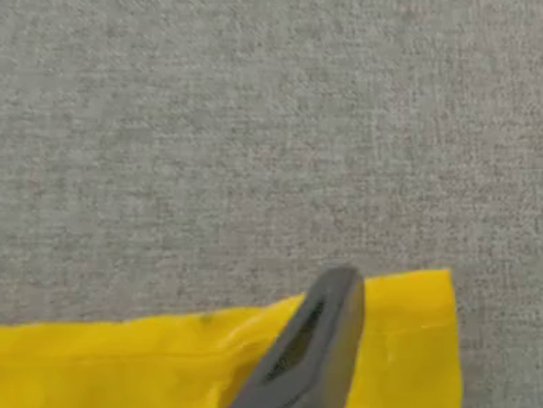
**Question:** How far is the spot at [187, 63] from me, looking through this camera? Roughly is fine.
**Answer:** 6 in

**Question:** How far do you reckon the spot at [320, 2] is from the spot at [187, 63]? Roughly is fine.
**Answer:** 1 in

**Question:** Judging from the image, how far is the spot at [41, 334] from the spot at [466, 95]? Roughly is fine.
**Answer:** 3 in

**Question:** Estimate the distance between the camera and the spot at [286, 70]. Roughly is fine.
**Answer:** 6 in

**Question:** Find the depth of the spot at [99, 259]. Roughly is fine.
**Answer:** 5 in

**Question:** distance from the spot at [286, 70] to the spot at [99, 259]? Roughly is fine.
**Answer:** 2 in

